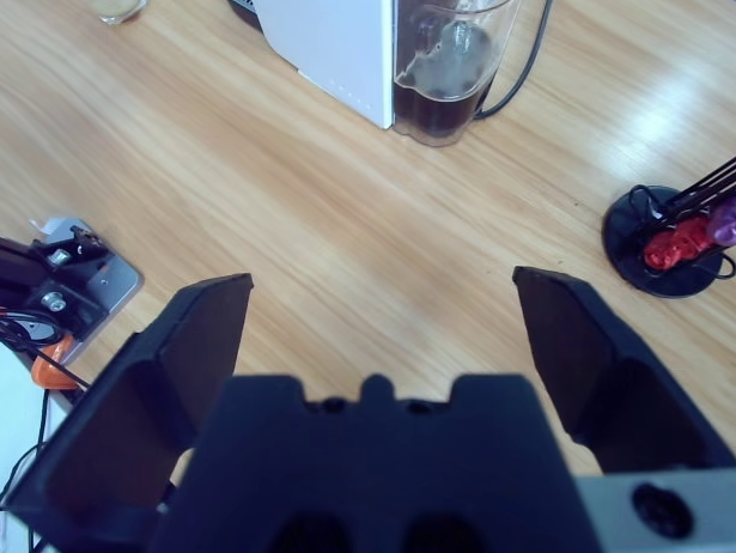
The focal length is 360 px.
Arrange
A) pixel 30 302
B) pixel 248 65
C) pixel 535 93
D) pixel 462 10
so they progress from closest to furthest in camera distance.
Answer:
pixel 462 10
pixel 30 302
pixel 535 93
pixel 248 65

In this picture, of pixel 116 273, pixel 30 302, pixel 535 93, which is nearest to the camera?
pixel 30 302

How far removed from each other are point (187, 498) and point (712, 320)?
0.432 meters

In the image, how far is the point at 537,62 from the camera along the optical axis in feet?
1.288

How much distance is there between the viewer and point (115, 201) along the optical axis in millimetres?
375

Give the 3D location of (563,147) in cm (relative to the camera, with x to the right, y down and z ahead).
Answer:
(20.0, -13.2, 36.5)

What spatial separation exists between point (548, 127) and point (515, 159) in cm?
5.3

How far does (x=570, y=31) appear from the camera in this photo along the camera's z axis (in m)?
0.401

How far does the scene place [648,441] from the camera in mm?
66

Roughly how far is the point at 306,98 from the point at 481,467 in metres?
0.421

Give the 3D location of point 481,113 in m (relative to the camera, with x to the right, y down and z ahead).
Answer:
(0.118, -0.170, 0.374)

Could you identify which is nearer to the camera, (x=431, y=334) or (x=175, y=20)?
(x=431, y=334)

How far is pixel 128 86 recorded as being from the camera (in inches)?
16.27

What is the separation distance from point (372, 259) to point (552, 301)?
0.252 meters

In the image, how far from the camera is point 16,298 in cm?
28.5

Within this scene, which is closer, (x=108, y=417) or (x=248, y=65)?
(x=108, y=417)

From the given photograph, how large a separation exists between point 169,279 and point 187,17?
0.325 m

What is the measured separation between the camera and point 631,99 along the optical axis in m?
0.375

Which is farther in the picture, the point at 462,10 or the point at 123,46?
the point at 123,46

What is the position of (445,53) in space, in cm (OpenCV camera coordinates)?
(5.7, -16.4, 26.6)

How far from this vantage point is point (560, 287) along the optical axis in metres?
0.094

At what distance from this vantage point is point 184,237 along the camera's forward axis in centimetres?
36.0

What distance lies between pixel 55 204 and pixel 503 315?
0.469m
